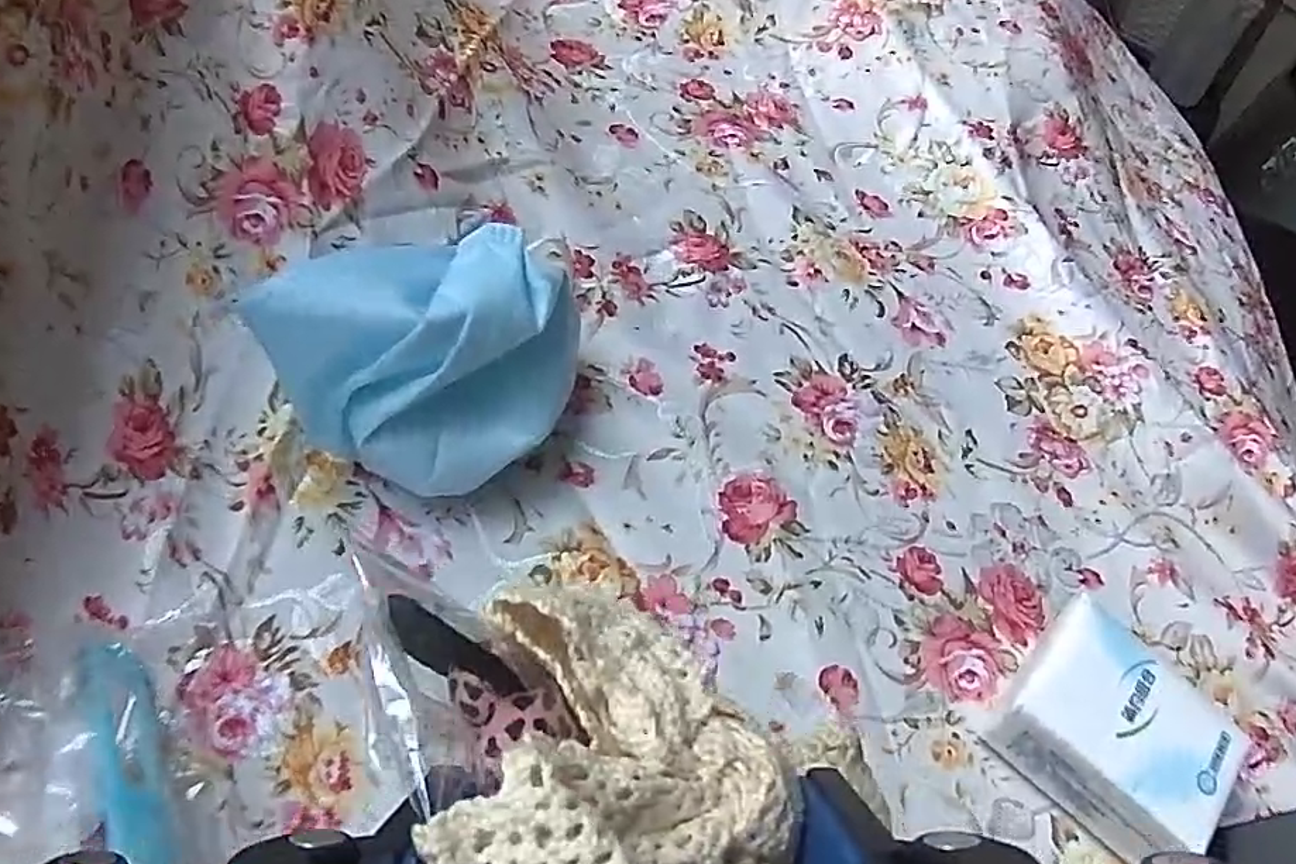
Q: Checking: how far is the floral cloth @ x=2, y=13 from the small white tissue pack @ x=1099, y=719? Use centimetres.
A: Roughly 35.6 cm.
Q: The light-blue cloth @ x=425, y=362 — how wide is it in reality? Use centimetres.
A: Roughly 8.3 cm.
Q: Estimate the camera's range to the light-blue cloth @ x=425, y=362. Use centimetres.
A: It's about 26.5 cm away.
